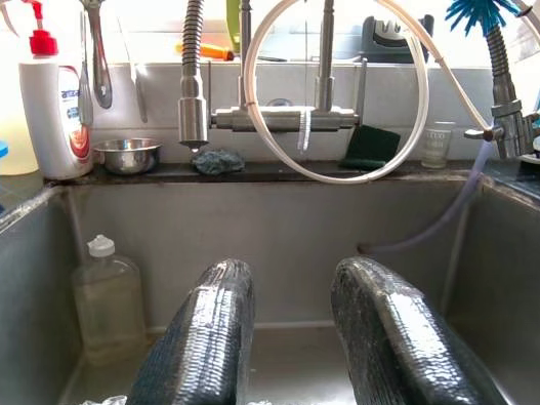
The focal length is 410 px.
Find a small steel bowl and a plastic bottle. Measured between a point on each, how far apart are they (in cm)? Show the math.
Small steel bowl: pixel (129, 156), depth ≈ 49.6 cm
Plastic bottle: pixel (106, 284), depth ≈ 48.9 cm
Offset in the image plane ≈ 15.8 cm
Depth offset = 49.6 − 48.9 = 0.7 cm
Straight-line distance = √(offset in the image plane² + depth offset²) = √(15.8² + 0.7²) = 15.8 cm
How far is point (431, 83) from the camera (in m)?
0.551
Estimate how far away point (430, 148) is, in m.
0.549
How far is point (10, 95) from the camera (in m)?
0.474
